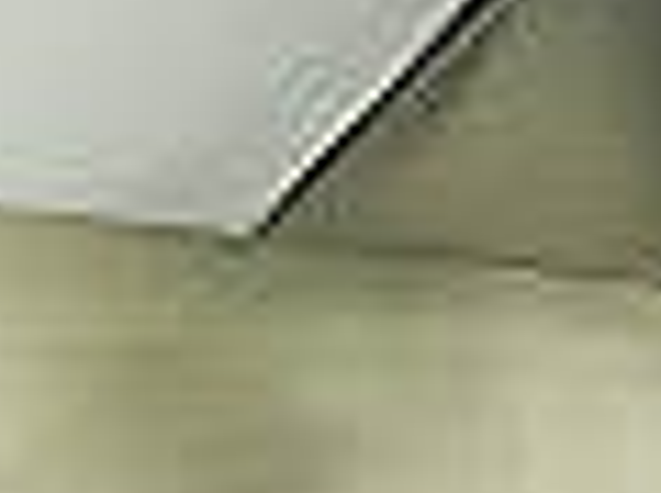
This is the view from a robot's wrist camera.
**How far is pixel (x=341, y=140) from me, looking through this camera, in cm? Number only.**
89.6

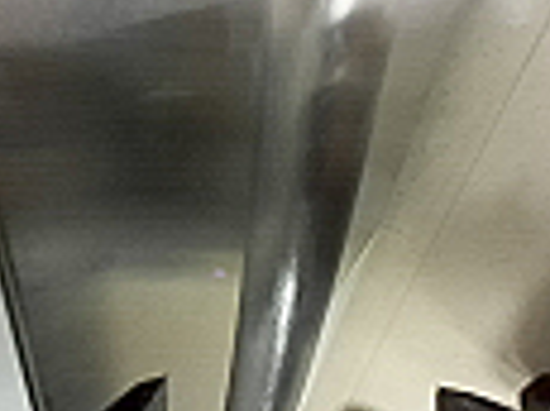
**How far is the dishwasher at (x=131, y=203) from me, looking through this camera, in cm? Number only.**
12.6

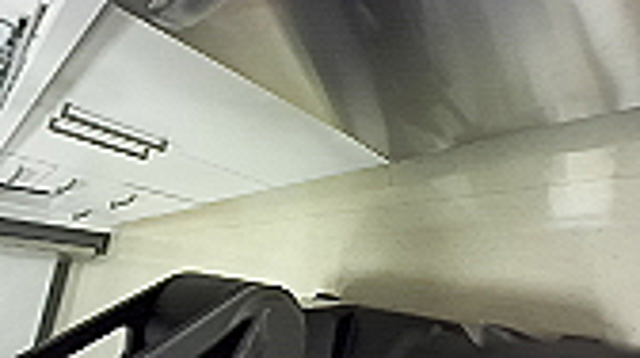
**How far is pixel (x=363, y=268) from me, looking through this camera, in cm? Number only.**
100.6

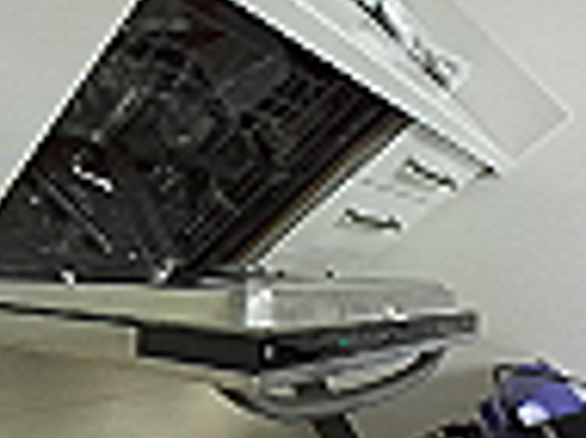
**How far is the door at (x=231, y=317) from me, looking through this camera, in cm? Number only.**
47.9

